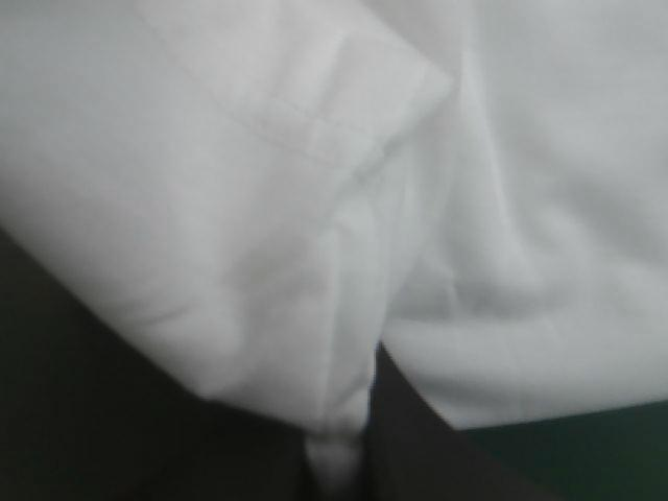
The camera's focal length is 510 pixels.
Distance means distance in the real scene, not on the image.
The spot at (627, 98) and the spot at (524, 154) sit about 2.4 centimetres from each other.
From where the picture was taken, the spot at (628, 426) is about 12.9 centimetres away.
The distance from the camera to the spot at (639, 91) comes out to 10.9 centimetres.
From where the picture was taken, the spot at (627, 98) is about 10.9 centimetres away.
